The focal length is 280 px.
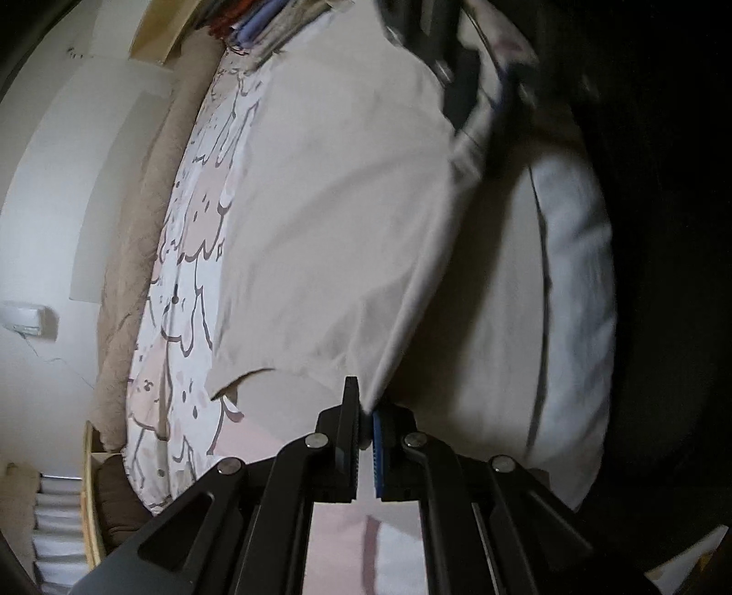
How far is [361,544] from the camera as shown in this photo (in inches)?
4.84

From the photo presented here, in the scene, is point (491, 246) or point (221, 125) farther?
point (221, 125)

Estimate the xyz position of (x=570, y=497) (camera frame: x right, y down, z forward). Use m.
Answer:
(0.091, 0.081, 0.077)

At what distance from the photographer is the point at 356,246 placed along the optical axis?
0.164 m

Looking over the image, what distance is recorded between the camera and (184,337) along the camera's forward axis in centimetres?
46.8

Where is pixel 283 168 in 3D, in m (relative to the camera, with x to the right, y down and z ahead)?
(-0.075, -0.138, 0.235)

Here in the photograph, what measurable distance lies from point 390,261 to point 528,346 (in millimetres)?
79

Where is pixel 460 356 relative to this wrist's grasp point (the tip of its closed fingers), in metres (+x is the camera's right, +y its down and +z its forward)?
(0.041, -0.017, -0.019)

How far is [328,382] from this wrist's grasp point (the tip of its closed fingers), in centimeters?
3.5

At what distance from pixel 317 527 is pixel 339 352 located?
129mm

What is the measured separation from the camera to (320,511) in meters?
0.153

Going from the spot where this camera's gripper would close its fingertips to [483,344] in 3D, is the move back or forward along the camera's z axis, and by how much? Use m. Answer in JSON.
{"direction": "back", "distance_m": 0.025}

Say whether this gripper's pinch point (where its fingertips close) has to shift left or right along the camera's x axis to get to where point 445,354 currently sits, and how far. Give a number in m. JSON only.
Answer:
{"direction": "right", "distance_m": 0.036}

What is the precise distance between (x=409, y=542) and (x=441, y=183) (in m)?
0.180

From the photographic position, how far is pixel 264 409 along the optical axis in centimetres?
21.4

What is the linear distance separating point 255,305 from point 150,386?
0.582 meters

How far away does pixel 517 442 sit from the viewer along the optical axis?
0.090 meters

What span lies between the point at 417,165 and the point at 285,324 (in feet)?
0.458

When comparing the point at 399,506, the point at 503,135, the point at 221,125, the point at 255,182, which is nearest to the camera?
the point at 503,135

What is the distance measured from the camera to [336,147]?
18.7cm

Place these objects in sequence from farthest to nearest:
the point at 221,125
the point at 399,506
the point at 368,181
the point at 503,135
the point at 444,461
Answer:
1. the point at 221,125
2. the point at 368,181
3. the point at 399,506
4. the point at 503,135
5. the point at 444,461

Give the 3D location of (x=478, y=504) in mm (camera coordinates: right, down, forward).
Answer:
(33, 54, 61)

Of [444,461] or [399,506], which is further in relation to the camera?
[399,506]

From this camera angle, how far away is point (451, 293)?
0.120 metres

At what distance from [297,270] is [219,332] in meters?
0.144

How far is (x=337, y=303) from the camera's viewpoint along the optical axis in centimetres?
16.4
